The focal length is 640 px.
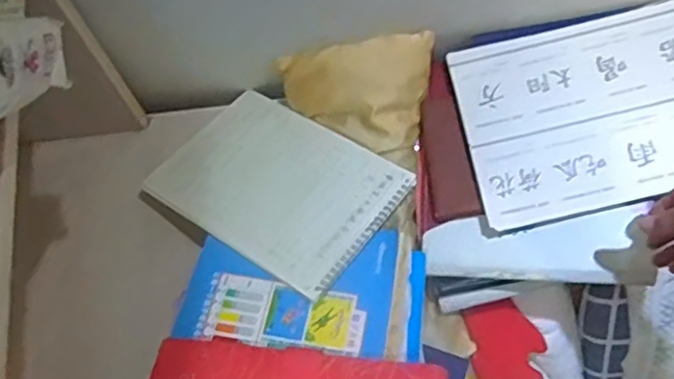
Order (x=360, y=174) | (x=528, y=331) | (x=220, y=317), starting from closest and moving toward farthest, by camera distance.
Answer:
1. (x=220, y=317)
2. (x=360, y=174)
3. (x=528, y=331)

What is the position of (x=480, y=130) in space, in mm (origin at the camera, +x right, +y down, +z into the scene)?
(167, -69, 738)

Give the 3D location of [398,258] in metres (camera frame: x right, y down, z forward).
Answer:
(0.066, 0.074, 0.687)

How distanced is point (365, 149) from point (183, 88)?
0.249 metres

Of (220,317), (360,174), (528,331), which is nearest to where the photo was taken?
(220,317)

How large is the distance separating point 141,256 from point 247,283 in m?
0.166

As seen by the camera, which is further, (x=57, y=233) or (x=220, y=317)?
(x=57, y=233)

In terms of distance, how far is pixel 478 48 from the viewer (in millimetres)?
753

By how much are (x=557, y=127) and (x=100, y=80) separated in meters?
0.520

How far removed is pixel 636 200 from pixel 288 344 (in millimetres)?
408

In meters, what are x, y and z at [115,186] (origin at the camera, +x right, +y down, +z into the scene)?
(-0.274, -0.004, 0.805)

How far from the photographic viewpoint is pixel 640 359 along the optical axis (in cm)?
89.3

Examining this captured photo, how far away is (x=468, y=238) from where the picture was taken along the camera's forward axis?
28.91 inches

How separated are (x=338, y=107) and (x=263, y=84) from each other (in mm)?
134

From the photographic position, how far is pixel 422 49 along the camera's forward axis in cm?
73.4

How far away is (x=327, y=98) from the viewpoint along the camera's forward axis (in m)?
0.760

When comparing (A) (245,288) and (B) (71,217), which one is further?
(B) (71,217)

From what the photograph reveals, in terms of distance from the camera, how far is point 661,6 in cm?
73.8

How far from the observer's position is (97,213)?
790 mm

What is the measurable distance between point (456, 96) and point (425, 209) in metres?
0.139

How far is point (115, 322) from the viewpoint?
2.500 ft

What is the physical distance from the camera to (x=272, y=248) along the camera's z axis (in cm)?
69.7

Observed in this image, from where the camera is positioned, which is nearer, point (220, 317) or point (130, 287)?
point (220, 317)
